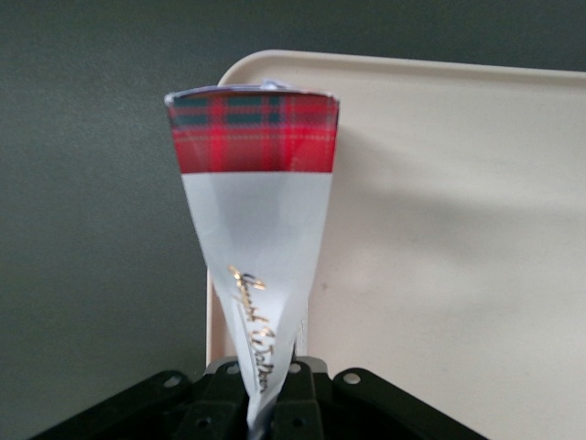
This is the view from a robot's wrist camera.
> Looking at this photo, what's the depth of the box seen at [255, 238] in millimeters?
100 mm
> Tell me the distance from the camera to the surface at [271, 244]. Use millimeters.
101 mm
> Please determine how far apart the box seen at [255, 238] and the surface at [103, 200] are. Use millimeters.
147 mm
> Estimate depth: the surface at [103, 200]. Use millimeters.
206 mm
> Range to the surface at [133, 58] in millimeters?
193 mm
